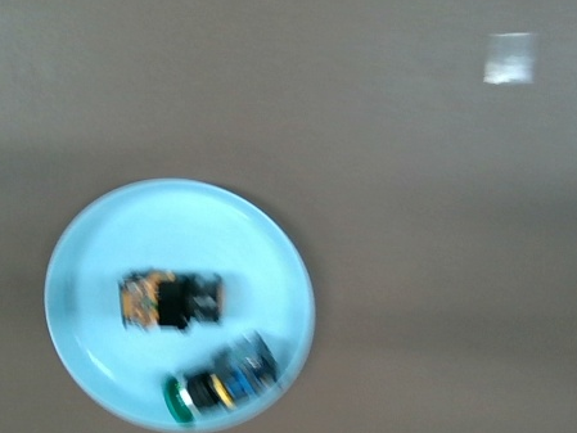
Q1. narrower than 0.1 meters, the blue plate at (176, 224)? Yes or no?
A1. No.

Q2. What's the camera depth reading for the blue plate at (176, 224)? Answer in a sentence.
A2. The distance from the camera to the blue plate at (176, 224) is 0.346 meters.

